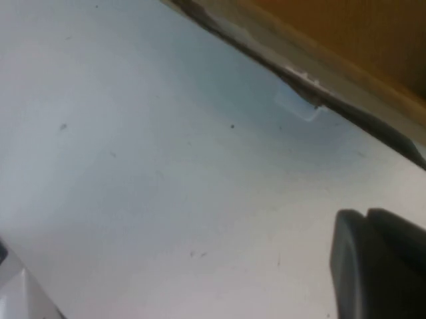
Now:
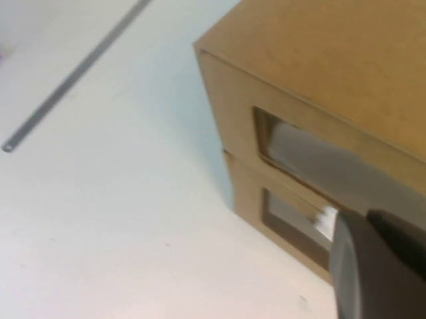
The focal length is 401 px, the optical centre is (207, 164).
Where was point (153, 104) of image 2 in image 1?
out of view
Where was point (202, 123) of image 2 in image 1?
out of view
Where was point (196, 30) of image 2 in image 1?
out of view
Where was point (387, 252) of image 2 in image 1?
on the gripper
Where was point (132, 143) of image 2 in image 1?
out of view
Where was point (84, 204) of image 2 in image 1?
out of view
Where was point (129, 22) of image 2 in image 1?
out of view
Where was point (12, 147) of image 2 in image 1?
out of view
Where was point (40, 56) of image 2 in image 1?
out of view
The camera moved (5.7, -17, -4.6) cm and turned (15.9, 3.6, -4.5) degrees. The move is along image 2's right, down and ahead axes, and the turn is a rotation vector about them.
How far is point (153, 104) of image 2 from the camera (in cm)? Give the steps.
In image 1: out of view, so can't triangulate
Estimated depth ≈ 68.4 cm
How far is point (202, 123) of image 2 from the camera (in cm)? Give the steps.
In image 1: out of view, so can't triangulate
Estimated depth ≈ 63.8 cm
